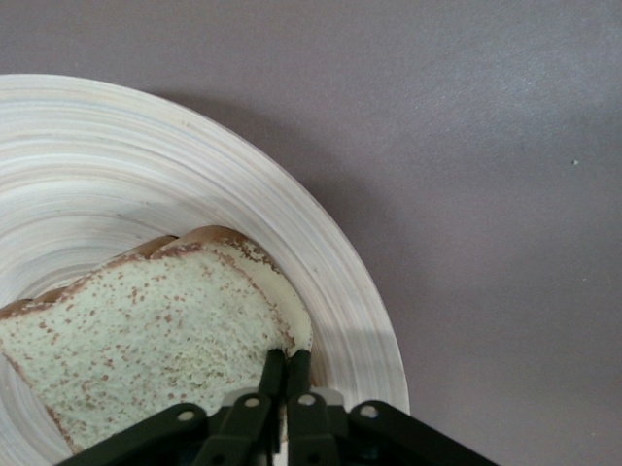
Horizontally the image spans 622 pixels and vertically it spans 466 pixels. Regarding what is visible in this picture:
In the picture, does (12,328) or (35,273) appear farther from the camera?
(35,273)

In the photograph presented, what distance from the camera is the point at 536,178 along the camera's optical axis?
171 mm

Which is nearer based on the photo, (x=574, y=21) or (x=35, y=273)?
(x=574, y=21)

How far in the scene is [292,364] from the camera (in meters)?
0.146

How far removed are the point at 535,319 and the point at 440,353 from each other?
0.049 m

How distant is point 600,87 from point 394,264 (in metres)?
0.117

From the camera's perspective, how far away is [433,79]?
0.166 m

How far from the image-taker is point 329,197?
0.180 m

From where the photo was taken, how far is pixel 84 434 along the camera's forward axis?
168 mm

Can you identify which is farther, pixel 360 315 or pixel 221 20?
pixel 221 20

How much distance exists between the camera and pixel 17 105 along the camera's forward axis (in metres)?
0.142

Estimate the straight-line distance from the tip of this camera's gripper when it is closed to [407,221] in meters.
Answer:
0.088

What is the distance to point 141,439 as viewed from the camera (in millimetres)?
99

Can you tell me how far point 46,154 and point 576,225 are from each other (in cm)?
23.6

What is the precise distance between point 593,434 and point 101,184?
0.269 meters

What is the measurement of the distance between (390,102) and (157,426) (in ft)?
0.500

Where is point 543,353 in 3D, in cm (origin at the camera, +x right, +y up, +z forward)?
(11.6, -6.0, 18.7)

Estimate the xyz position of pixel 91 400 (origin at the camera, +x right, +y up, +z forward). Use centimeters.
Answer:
(-9.7, -7.3, 16.3)

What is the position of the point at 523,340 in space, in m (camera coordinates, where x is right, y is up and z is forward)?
(0.105, -0.053, 0.187)

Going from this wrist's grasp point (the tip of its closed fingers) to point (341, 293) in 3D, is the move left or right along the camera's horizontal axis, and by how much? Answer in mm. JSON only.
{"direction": "right", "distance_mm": 22}

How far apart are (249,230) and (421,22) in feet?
0.382

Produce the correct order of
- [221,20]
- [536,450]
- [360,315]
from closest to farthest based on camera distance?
[360,315], [221,20], [536,450]

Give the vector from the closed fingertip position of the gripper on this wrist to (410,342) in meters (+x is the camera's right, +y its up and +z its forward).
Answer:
(0.060, 0.005, 0.028)

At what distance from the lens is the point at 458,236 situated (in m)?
0.179

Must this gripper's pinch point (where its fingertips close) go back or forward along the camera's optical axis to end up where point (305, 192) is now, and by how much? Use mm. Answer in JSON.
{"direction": "back", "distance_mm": 27}

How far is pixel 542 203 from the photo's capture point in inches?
6.80

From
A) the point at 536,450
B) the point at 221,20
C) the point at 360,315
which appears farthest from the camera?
the point at 536,450
